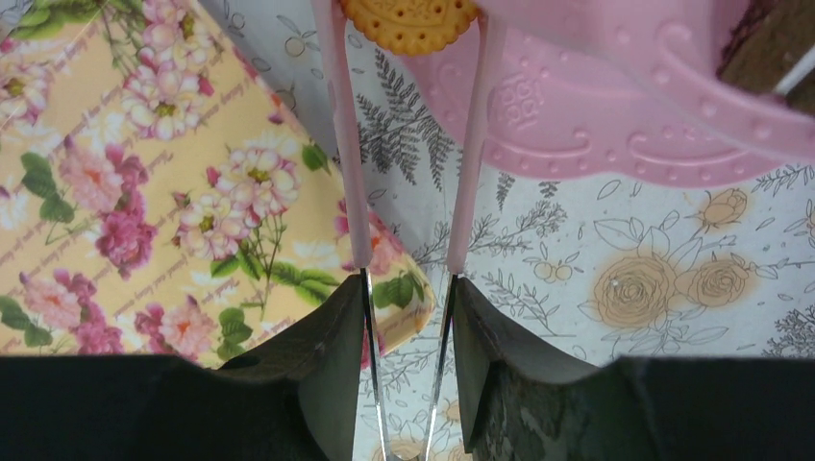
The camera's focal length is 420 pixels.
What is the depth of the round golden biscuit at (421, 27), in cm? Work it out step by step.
Physical size ≈ 3.3 cm
Opposite edges: (356, 27), (467, 27)
Apparent size = 467 - 356 = 111 px
Distance from the camera = focal length · physical size / apparent size = 420 · 3.3 / 111 = 12.5 cm
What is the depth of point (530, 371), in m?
0.07
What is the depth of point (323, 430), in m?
0.08
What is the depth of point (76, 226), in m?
0.21
